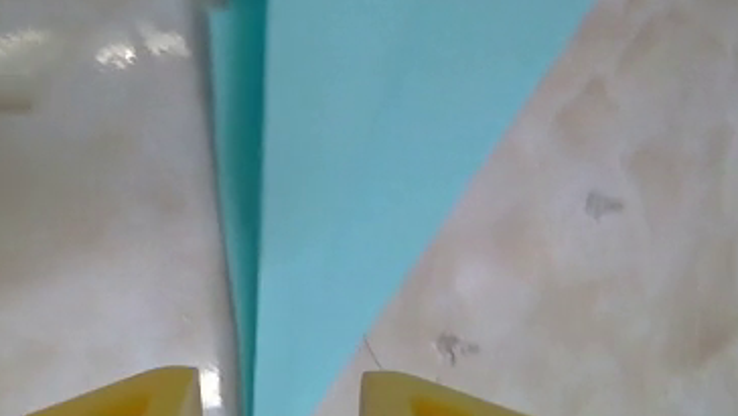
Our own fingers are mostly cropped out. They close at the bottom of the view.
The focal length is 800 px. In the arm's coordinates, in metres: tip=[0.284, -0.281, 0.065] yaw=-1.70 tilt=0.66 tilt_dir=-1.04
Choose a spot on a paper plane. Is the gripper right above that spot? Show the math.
Paper plane: pixel (422, 11)
Where the gripper would land: (125, 295)
Error right in the image ≈ 0.063 m
Error up in the image ≈ 0.051 m
Image right, in the arm's axes = (cos(yaw), sin(yaw)) = (cos(-1.70), sin(-1.70)) = (-0.129, -0.992)
Image up, in the arm's axes = (-sin(yaw), cos(yaw)) = (0.992, -0.129)
Move = error right * image right + error up * image up = 0.063 * (-0.129, -0.992) + 0.051 * (0.992, -0.129) = (0.042, -0.069) m
Goal = tip + move = (0.284, -0.281) + (0.042, -0.069) = (0.326, -0.350) m
Distance to move = sqrt(0.042^2 + (-0.069)^2) = 0.081 m
Lined up (within 0.02 m)? 0.081 >= 0.02, so no
